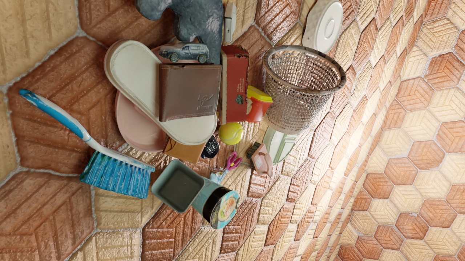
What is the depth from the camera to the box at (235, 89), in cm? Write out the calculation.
Edges: (234, 45), (231, 122)
Actual size across the view: about 17.8 cm
Apparent size = sqrt((234 - 231)^2 + (122 - 45)^2) = 77 px
Focal length: about 330 px
Depth = focal length * actual size / apparent size = 330 * 17.8 / 77 = 76.3 cm
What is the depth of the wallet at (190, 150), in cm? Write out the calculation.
Edges: (215, 113), (188, 161)
Actual size across the view: about 12.1 cm
Apparent size = sqrt((215 - 188)^2 + (161 - 113)^2) = 55 px
Depth = focal length * actual size / apparent size = 330 * 12.1 / 55 = 72.6 cm
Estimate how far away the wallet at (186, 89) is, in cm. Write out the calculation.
Edges: (159, 92), (219, 92)
Actual size across the view: about 10.9 cm
Apparent size = 219 - 159 = 60 px
Depth = focal length * actual size / apparent size = 330 * 10.9 / 60 = 60.0 cm
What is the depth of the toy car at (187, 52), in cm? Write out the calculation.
Edges: (159, 52), (209, 53)
Actual size across the view: about 8.8 cm
Apparent size = sqrt((209 - 159)^2 + (53 - 52)^2) = 50 px
Depth = focal length * actual size / apparent size = 330 * 8.8 / 50 = 58.1 cm
